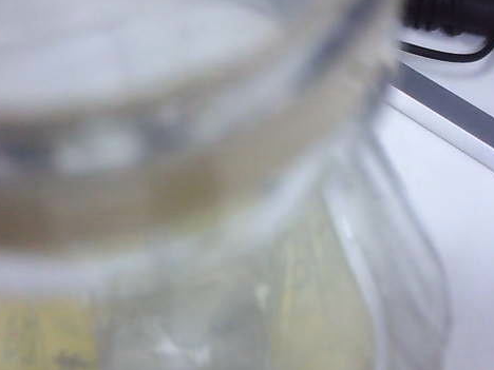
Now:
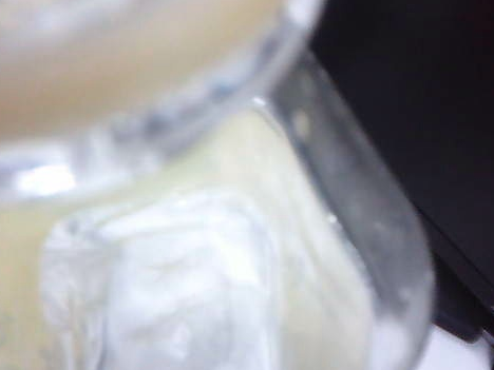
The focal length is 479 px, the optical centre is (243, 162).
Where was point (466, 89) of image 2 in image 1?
out of view
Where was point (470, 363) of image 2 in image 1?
out of view
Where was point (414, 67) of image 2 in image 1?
out of view
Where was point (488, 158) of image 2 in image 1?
out of view
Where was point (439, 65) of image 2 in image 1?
out of view
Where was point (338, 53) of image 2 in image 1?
out of view
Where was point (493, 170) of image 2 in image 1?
out of view
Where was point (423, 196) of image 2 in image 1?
out of view
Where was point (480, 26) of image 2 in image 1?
out of view
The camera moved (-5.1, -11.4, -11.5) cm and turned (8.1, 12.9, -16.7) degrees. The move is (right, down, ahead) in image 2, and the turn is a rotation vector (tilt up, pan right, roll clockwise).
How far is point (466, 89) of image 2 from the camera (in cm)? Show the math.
Match in image 1: out of view, so can't triangulate
Depth by eye ≈ 28.1 cm
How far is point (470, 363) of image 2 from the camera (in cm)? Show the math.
Match in image 1: out of view, so can't triangulate
Depth by eye ≈ 39.6 cm
